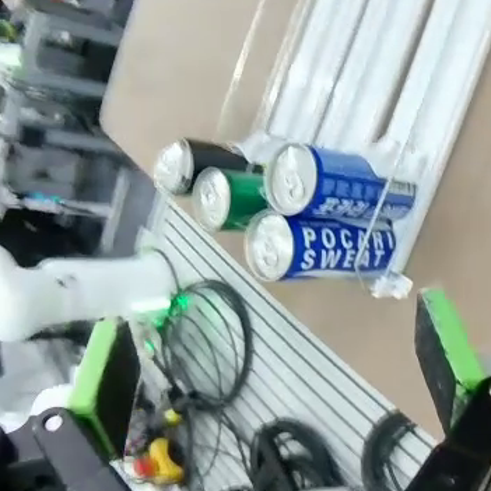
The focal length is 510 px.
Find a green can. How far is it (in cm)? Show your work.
Position in the image: (228, 196)
Edges: (229, 171), (229, 230)
Size in pixels = 230 - 171 = 59 px
Actual size ~ 4.9 cm
Distance from the camera = focal length * actual size / size in pixels = 510 * 4.9 / 59 = 42.4 cm
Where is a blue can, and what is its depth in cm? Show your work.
Position in the image: (308, 179)
Edges: (338, 217), (342, 152)
Size in pixels = sqrt((342 - 338)**2 + (217 - 152)**2) = 65 px
Actual size ~ 4.8 cm
Distance from the camera = focal length * actual size / size in pixels = 510 * 4.8 / 65 = 37.7 cm
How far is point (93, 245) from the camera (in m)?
2.98
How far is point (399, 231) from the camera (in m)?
0.45
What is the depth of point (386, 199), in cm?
40.9
